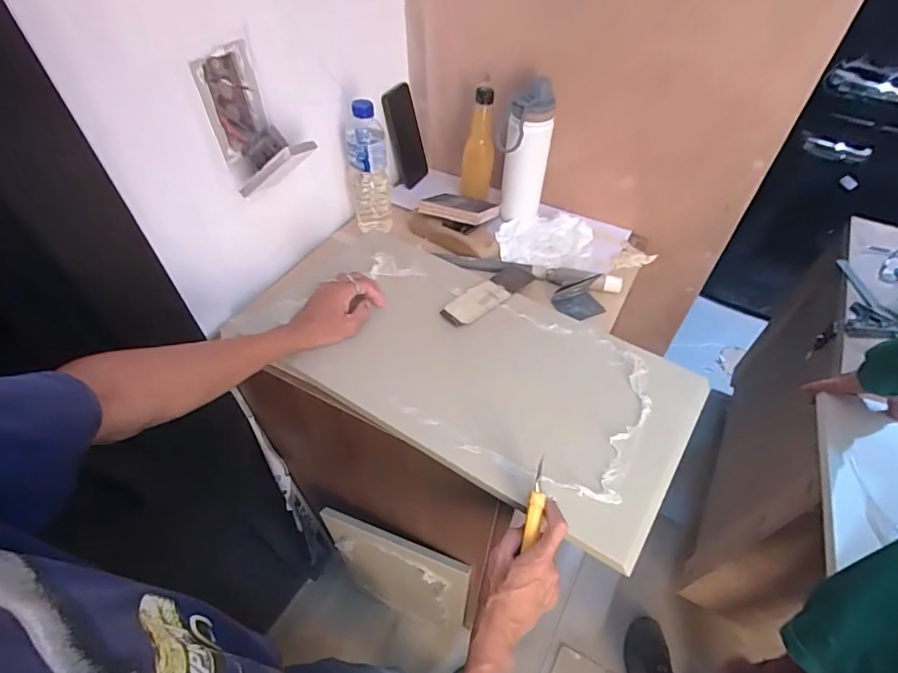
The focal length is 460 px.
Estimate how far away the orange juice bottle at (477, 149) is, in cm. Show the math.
Endpoints: (486, 83), (473, 200)
Physical size ≈ 22.5 cm
Size in the image = √((486 − 473)² + (200 − 83)²) = 118 px
Depth = focal length × physical size ÷ size in the image = 460 × 22.5 ÷ 118 = 87.7 cm
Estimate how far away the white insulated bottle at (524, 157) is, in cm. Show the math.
Endpoints: (536, 76), (517, 220)
Physical size ≈ 26.0 cm
Size in the image = √((536 − 517)² + (220 − 76)²) = 145 px
Depth = focal length × physical size ÷ size in the image = 460 × 26.0 ÷ 145 = 82.5 cm
